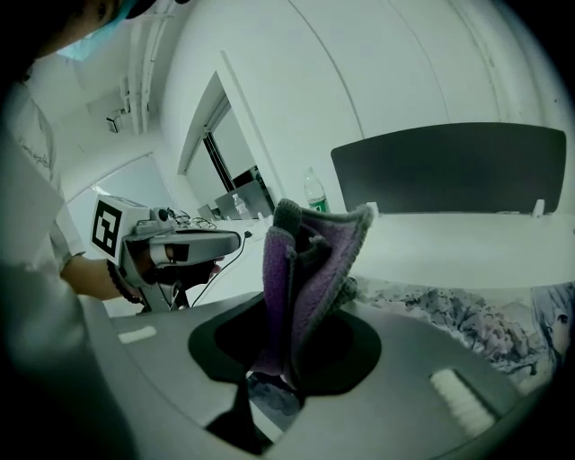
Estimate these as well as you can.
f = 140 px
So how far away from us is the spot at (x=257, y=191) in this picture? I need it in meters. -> It's 0.742 m away.
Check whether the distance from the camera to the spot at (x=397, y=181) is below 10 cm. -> no
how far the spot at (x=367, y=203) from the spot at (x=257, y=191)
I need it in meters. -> They're about 0.555 m apart.
